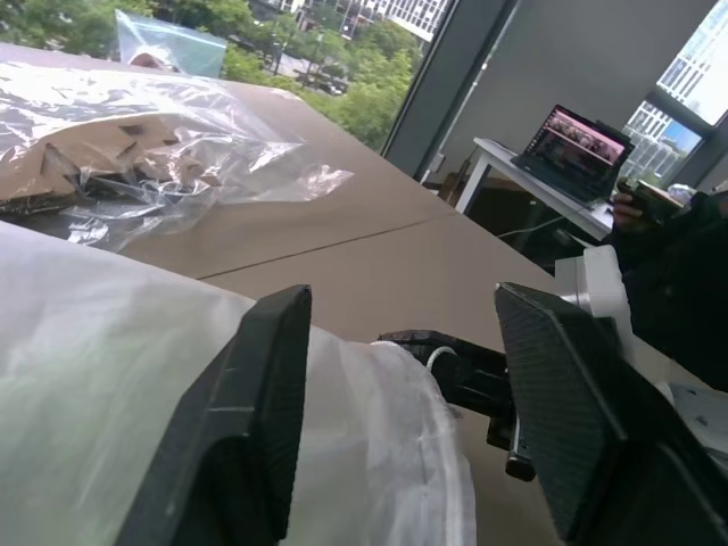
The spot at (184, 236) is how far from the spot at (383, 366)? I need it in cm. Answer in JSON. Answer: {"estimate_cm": 21.4}
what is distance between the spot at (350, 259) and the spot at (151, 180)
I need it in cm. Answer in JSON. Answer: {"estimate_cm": 18.2}
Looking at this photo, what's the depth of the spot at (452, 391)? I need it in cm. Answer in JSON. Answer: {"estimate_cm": 22.9}
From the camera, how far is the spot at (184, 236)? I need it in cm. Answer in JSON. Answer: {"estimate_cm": 34.3}
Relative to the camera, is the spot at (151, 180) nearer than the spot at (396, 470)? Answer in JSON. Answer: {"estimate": false}
